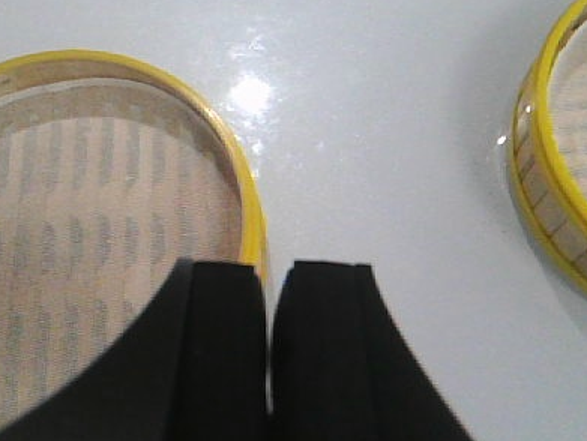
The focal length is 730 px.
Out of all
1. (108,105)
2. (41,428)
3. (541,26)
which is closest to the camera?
(41,428)

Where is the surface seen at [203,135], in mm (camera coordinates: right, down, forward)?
(-54, -51, 440)

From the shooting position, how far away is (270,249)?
0.455m

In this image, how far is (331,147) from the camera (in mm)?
471

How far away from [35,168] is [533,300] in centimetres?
30.6

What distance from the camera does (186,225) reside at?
1.415 ft

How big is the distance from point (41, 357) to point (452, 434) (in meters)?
0.371

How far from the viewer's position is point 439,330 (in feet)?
1.409

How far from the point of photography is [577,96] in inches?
17.10

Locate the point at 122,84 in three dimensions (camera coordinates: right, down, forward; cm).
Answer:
(-10.6, -8.4, 44.8)

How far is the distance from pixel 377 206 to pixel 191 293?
358 mm

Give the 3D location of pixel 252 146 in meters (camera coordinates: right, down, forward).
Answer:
(-0.026, -0.048, 0.476)

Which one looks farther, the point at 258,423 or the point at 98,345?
the point at 98,345

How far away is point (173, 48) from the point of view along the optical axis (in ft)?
1.644

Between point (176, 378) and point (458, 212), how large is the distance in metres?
0.384

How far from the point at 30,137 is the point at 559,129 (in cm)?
31.9

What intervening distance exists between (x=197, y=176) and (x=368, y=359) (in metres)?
0.354

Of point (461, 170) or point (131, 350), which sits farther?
point (461, 170)

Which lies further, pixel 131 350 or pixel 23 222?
pixel 23 222

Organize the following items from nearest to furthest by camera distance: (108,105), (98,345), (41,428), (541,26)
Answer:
1. (41,428)
2. (98,345)
3. (108,105)
4. (541,26)

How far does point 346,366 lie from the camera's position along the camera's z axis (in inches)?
3.57

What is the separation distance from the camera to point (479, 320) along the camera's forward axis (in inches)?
16.95

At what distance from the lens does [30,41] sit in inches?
20.01
